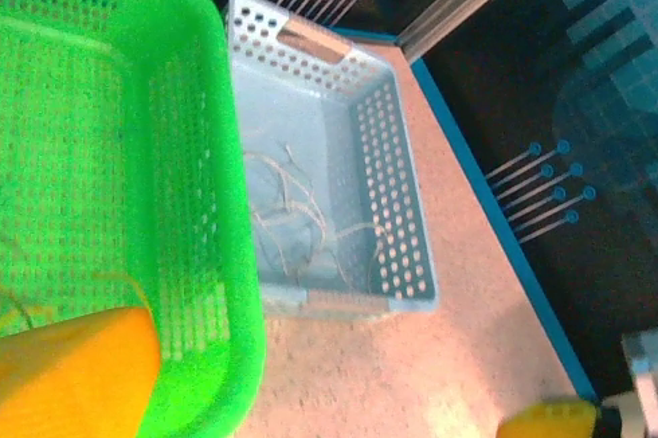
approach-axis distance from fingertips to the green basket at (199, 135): 28 cm
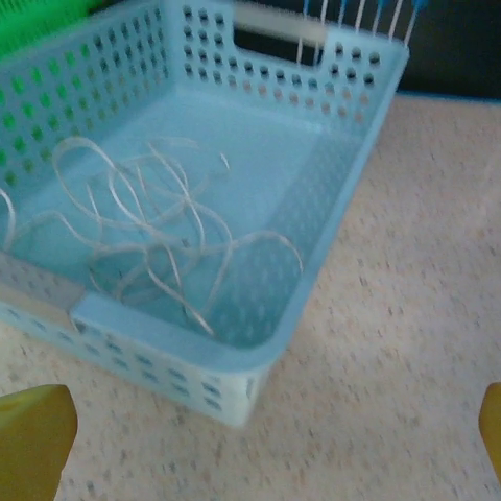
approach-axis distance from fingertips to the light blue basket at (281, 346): 3 cm
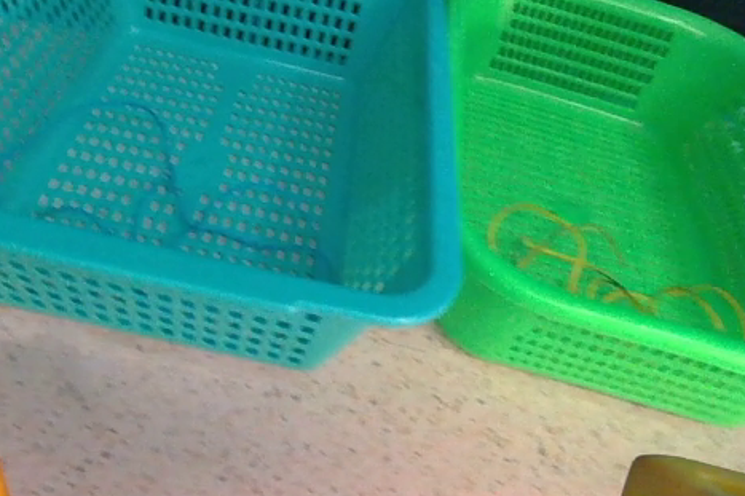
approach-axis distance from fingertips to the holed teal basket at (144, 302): 17 cm
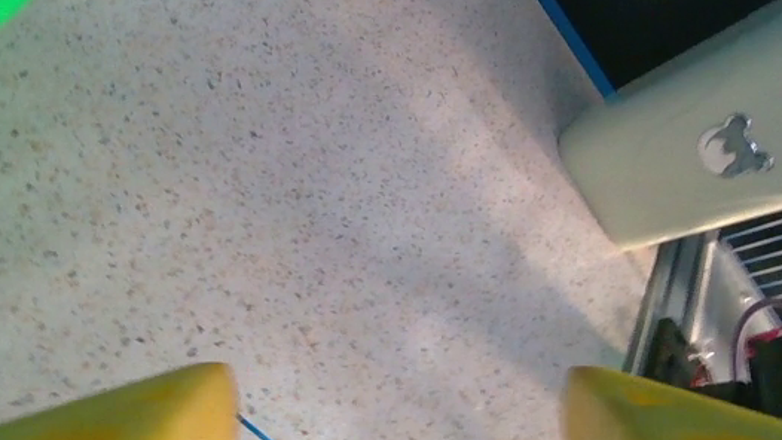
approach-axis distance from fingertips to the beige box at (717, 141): 31 cm
